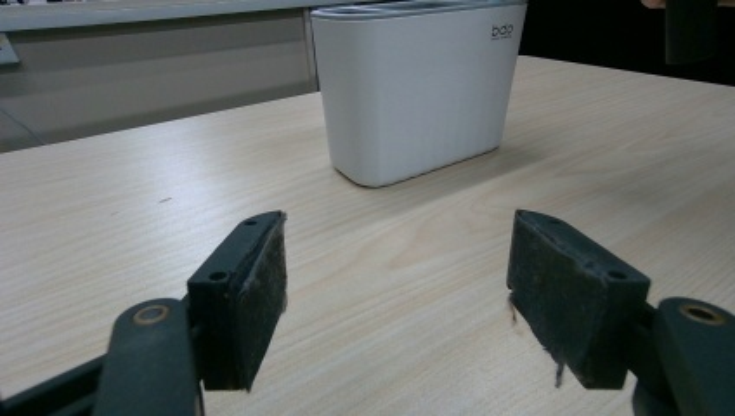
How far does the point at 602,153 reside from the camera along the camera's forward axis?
12.04 inches

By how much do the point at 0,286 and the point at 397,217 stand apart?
0.715ft

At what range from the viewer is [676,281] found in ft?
0.593

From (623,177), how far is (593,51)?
788mm

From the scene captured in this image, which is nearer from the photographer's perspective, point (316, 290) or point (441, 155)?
point (316, 290)

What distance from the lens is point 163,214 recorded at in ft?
0.828

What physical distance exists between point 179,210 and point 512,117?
1.060 ft

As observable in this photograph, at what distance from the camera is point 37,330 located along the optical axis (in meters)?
0.169

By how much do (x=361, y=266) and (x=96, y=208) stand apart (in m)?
0.199

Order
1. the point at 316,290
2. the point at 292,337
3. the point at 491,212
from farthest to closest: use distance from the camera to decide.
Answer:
the point at 491,212 → the point at 316,290 → the point at 292,337

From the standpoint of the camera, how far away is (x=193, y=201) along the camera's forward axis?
26.5cm

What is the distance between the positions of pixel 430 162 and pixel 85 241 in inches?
9.11

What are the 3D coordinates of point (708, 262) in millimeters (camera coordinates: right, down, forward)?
(175, 28, 192)

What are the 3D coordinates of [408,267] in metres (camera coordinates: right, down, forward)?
(0.021, 0.031, 0.197)

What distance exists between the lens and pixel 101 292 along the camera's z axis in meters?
0.189

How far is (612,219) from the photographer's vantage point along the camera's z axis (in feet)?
0.746

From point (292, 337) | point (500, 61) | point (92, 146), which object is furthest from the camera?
point (92, 146)

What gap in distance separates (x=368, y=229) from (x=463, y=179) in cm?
9.2

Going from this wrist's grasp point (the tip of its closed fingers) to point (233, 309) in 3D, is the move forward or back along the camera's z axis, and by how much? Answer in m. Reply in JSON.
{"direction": "back", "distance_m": 0.046}

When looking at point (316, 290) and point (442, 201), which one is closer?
point (316, 290)

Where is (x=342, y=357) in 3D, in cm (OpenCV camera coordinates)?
(-1.0, 6.1, 15.2)

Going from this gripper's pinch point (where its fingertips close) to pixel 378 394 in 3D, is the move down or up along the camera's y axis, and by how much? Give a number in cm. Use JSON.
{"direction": "down", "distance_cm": 6.1}

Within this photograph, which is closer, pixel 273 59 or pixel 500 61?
pixel 500 61

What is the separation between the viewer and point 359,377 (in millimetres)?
145

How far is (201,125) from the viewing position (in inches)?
16.05

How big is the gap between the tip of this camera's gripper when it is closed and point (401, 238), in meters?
0.107

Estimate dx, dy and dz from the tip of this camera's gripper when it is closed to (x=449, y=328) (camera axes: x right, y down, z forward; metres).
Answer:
(0.026, 0.045, 0.049)
